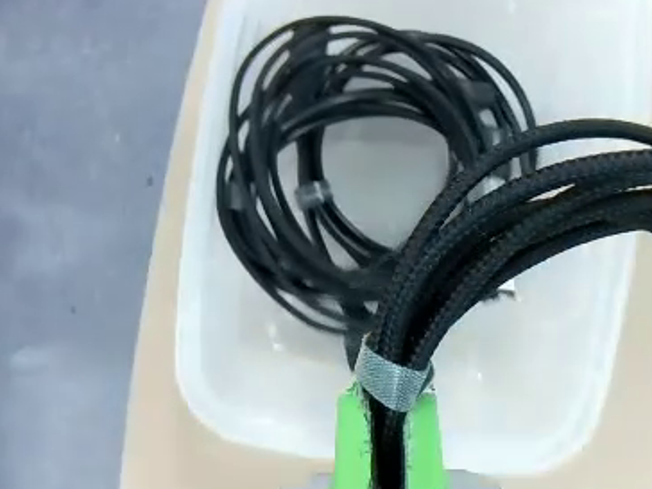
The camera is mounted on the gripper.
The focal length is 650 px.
Q: Depth to the stored coil at x=339, y=167, please. Roughly is fine.
A: 0.4 metres
Q: Estimate the distance from the camera to the spot at x=95, y=479. Roughly is fine.
A: 1.3 metres
Q: Using depth, how far is the spot at x=167, y=22 from the stored coil at x=339, y=167? Roughly is fine.
A: 1.0 metres
